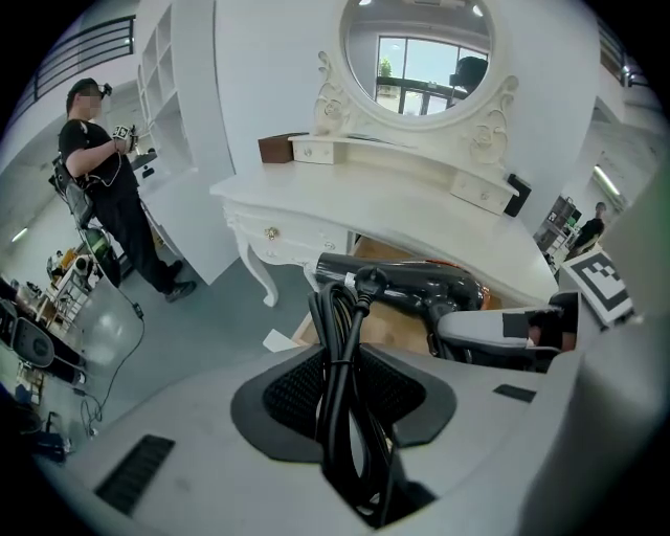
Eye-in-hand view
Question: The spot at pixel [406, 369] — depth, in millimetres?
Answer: 70 mm

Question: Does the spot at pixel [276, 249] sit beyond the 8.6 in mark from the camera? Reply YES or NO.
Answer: YES

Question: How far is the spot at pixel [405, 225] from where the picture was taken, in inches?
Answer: 10.0 in

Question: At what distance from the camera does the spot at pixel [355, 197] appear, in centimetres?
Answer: 31.7 cm

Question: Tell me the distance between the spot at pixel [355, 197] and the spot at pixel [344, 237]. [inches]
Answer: 3.6 in

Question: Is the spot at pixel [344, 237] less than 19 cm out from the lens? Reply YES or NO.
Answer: NO

